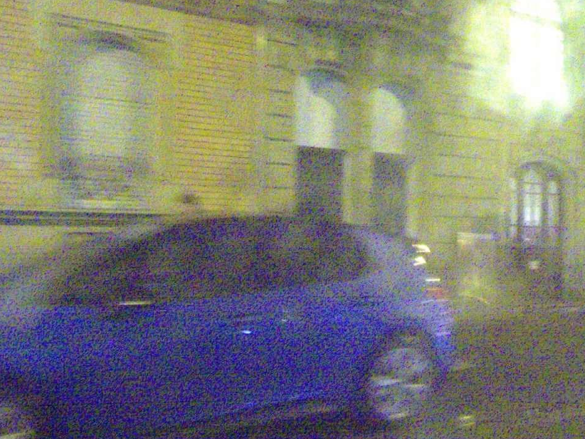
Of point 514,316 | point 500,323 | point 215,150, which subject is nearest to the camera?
point 215,150

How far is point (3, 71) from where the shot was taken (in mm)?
6886

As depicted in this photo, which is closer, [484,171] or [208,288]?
[208,288]

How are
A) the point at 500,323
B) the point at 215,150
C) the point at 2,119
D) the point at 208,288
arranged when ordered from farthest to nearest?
the point at 500,323, the point at 215,150, the point at 2,119, the point at 208,288

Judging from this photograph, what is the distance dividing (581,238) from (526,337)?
4.08 meters

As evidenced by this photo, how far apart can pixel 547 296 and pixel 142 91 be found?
7.67 meters

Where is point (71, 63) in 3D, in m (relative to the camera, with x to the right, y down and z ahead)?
(-2.56, -1.74, 7.38)

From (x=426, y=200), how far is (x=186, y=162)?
3792 millimetres

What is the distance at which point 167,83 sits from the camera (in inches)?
301

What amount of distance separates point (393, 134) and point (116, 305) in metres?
6.69

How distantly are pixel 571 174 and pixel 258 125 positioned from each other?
6428mm

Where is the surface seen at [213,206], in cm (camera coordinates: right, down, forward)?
(-99, -16, 788)

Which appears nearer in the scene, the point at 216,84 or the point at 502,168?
the point at 216,84

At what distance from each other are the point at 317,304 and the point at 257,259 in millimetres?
501

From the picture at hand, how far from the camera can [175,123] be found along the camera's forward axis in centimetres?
768

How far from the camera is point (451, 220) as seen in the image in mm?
9543

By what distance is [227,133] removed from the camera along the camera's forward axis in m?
7.97

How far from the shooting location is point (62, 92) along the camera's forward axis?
24.0 feet

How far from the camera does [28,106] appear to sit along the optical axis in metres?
6.99

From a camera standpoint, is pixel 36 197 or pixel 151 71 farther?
pixel 151 71

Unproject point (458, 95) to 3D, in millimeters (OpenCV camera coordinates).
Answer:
(2687, -1917, 9599)

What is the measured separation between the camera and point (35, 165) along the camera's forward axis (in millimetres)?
7007

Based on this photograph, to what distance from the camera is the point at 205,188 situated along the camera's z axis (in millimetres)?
7850
